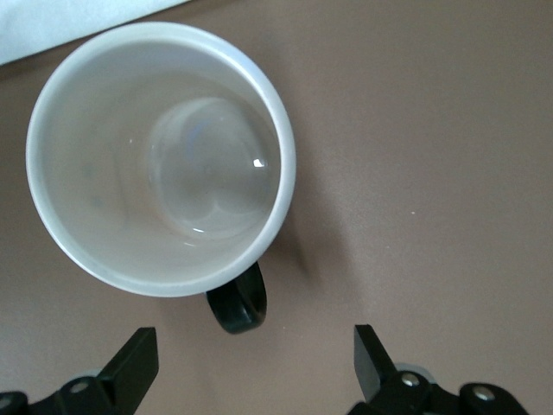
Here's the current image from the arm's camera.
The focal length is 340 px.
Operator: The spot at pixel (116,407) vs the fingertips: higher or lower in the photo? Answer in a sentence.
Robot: In the photo, the spot at pixel (116,407) appears lower than the fingertips.
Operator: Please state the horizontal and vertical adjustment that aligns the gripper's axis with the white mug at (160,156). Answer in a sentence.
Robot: The alignment correction needed for the white mug at (160,156) in the end effector's frame is 6.0 cm to the left and 8.7 cm up.
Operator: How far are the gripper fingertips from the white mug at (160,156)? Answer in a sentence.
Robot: The fingertips are 11.5 cm from the white mug at (160,156).
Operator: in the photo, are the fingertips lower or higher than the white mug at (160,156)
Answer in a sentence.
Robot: The fingertips are lower in the photo.
